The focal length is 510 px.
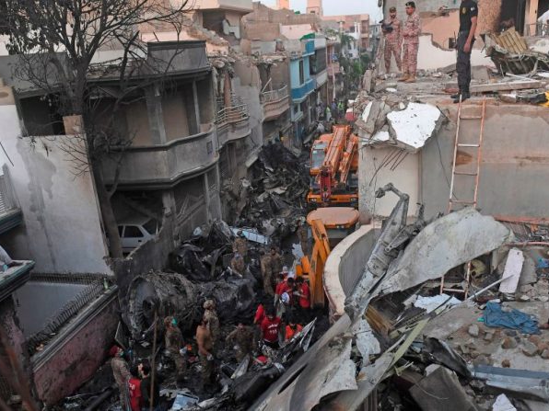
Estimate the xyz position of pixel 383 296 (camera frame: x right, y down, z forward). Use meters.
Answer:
(1.40, 1.17, 6.46)

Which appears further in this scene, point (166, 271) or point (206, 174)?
point (206, 174)

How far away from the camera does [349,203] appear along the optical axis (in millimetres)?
17531

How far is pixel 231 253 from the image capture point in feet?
51.0

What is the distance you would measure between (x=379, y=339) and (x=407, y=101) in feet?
17.5

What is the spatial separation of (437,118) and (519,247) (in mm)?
2467

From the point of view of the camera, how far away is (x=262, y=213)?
21.3m

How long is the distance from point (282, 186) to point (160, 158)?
9.78 meters

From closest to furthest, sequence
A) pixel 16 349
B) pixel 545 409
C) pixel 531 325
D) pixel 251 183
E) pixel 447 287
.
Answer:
pixel 545 409 → pixel 531 325 → pixel 447 287 → pixel 16 349 → pixel 251 183

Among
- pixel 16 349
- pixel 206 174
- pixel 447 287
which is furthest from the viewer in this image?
pixel 206 174

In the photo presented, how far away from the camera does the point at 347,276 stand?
8844 mm

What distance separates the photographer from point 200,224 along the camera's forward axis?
18.1 metres

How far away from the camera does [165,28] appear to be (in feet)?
88.8

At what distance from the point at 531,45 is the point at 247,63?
1281 centimetres

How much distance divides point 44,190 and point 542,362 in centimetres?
1095

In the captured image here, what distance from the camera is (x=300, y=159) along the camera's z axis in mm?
29038

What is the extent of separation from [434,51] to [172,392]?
13.2 metres

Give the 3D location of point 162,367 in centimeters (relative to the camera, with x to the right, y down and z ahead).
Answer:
(-228, 330, 1031)

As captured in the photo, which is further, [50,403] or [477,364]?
[50,403]

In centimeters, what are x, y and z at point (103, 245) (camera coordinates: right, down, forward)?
(-419, 97, 1241)

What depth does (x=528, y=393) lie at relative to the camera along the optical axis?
15.3ft

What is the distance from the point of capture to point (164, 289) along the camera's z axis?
11634mm

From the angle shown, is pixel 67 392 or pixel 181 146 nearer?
pixel 67 392
